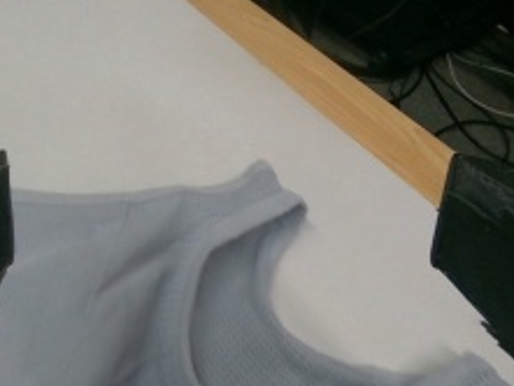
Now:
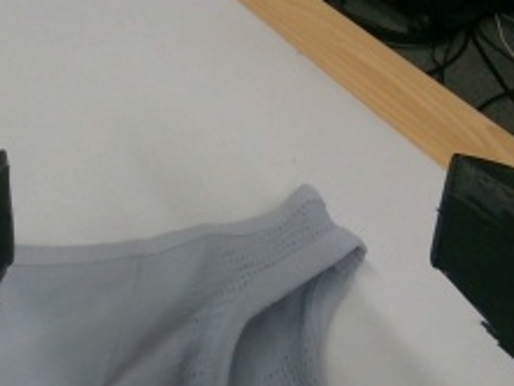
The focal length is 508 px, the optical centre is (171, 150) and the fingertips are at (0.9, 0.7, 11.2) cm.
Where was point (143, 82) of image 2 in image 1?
[130, 81]
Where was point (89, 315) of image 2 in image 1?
[89, 240]
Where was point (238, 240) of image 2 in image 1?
[206, 196]
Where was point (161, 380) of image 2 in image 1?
[144, 288]
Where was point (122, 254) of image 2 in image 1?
[114, 200]
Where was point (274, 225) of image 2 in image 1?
[235, 187]
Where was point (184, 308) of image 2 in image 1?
[163, 240]
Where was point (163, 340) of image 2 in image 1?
[146, 262]
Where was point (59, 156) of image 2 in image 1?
[60, 134]
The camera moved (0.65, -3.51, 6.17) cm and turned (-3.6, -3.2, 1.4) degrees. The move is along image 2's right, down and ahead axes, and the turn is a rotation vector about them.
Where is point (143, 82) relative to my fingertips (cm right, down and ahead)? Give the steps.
Match in image 1: (130, 81)
Lens distortion: small
Corrected for the turn = (130, 81) rotated by (3.6, 3.2, -1.4) degrees = (156, 49)
Disparity in y = 49 - 82 = -33 px
Pixels from centre = 49 - 150 = -101 px
Depth = (focal length · move down - pixels from centre · move ahead) / disparity = (508 · (-3.51) - (-101) · 6.17) / (-33) = (-1783.08 - (-623.17)) / (-33) = -1159.91 / (-33) = 35.1 cm
Right of the camera = (x - centre x) · depth / focal length = (143 - 171) · 35.1 / 508 = -1.9 cm
Down from the camera = (y - centre y) · depth / focal length = (82 - 150) · 35.1 / 508 = -4.7 cm
Offset = (right, down, depth) - fingertips = (-1.9, -4.7, 35.1) - (0.9, 0.7, 11.2) = (-2.8, -5.4, 23.9) cm
Between the fingers? no
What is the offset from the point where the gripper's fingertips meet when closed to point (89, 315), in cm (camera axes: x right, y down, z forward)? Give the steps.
Match in image 1: (89, 240)
Lens distortion: small
Corrected for the turn = (89, 240) rotated by (3.6, 3.2, -1.4) degrees = (120, 208)
Disparity in y = 208 - 315 = -107 px
Pixels from centre = 208 - 150 = 58 px
Depth = (focal length · move down - pixels from centre · move ahead) / disparity = (508 · (-3.51) - 58 · 6.17) / (-107) = (-1783.08 - 357.86) / (-107) = -2140.94 / (-107) = 20.0 cm
Right of the camera = (x - centre x) · depth / focal length = (89 - 171) · 20.0 / 508 = -3.2 cm
Down from the camera = (y - centre y) · depth / focal length = (315 - 150) · 20.0 / 508 = 6.5 cm
Offset = (right, down, depth) - fingertips = (-3.2, 6.5, 20.0) - (0.9, 0.7, 11.2) = (-4.1, 5.8, 8.8) cm
Between the fingers? no
